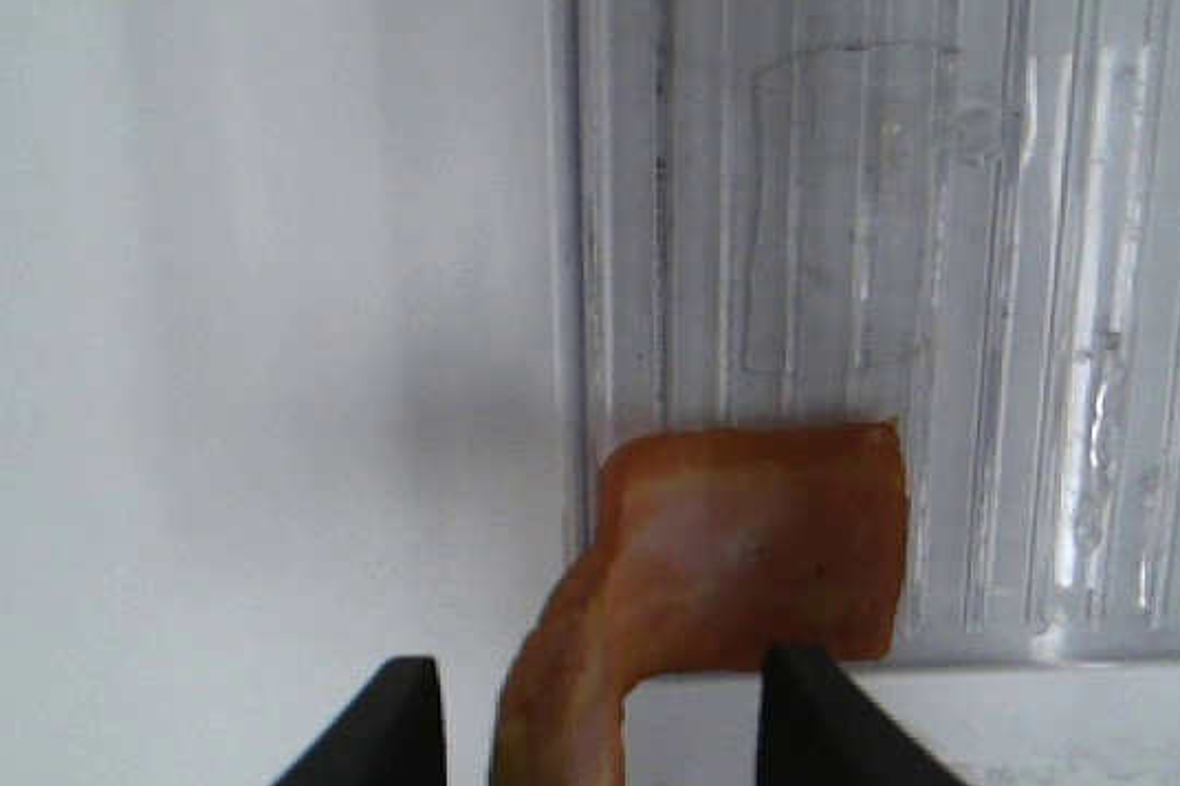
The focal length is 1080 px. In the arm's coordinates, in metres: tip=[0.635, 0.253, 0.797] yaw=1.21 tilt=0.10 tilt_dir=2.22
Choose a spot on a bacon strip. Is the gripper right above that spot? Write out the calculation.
Bacon strip: pixel (707, 580)
Spot straight below the gripper: (591, 728)
Error right in the image ≈ 0.024 m
Error up in the image ≈ -0.008 m, ignoring height (the point only appears above the landing spot because of the viewpoint)
Image right, in the arm's axes = (cos(yaw), sin(yaw)) = (cos(1.21), sin(1.21)) = (0.353, 0.936)
Image up, in the arm's axes = (-sin(yaw), cos(yaw)) = (-0.936, 0.353)
Move = error right × image right + error up × image up = 0.024 × (0.353, 0.936) + (-0.008) × (-0.936, 0.353) = (0.016, 0.020) m
Target = tip + move = (0.635, 0.253) + (0.016, 0.020) = (0.651, 0.273) m
Length of the move = √(0.016² + 0.020²) = 0.026 m
Lined up (within 0.02 m)? 0.026 ≥ 0.02, so no
